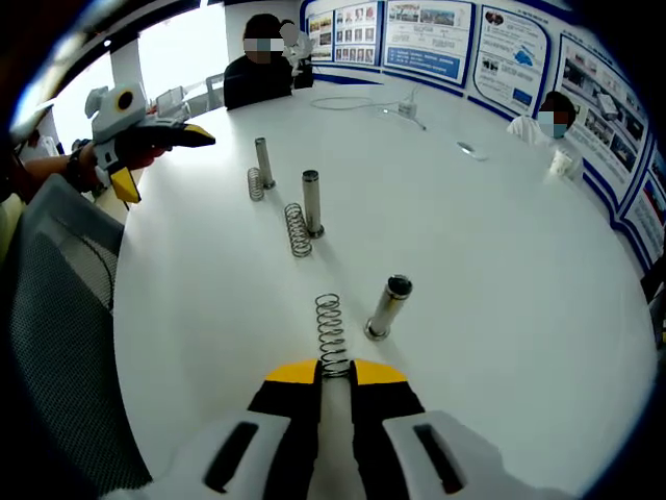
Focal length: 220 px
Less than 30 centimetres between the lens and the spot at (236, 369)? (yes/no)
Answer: Yes
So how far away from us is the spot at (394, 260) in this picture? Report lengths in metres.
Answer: 0.170
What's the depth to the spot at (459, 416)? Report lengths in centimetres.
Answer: 9.6
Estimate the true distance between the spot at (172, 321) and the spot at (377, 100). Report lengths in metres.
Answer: 0.714
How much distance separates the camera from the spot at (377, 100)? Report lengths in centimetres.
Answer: 53.9
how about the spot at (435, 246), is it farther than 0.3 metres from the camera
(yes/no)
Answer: No
